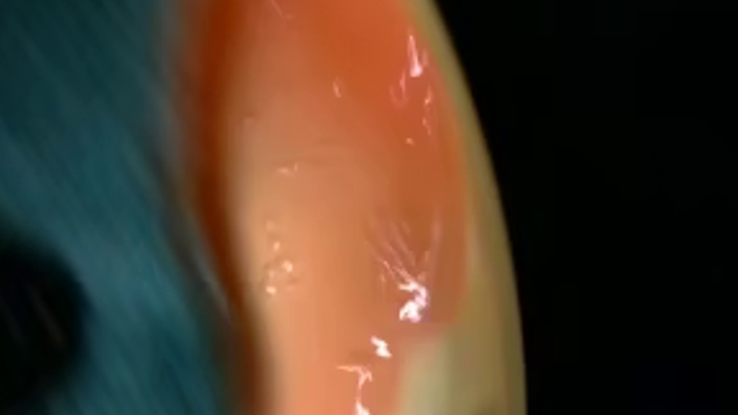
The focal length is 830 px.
**Question:** Tell me how far it is between the spot at x=219, y=101 and the spot at x=326, y=365. [inches]
**Answer:** 1.8

**Question:** What's the distance to the spot at x=134, y=167 from the camera position? [inches]
**Answer:** 5.3

**Question:** What is the depth value of the spot at x=298, y=339? [inches]
**Answer:** 5.0

**Question:** If you measured from the camera, would the spot at x=73, y=175 or the spot at x=326, y=365 be closer?
**Answer:** spot at x=326, y=365

